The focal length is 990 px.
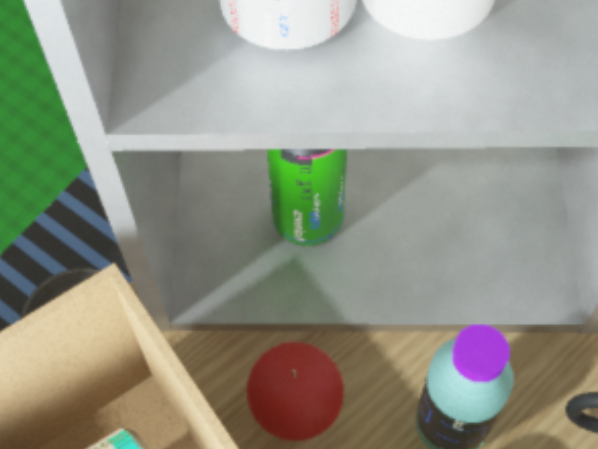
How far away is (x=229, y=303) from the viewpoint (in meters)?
0.708

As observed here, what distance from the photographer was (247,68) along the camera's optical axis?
50.0cm

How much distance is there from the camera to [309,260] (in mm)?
723

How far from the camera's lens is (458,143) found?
490 millimetres

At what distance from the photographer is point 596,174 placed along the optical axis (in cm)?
66.0

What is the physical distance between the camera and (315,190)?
2.139 ft

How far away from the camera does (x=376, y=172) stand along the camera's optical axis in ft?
2.483

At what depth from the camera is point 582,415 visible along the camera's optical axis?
2.125 feet

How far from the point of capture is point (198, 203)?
2.449 feet

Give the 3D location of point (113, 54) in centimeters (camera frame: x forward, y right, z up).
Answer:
(50.0, -9.6, 8.8)
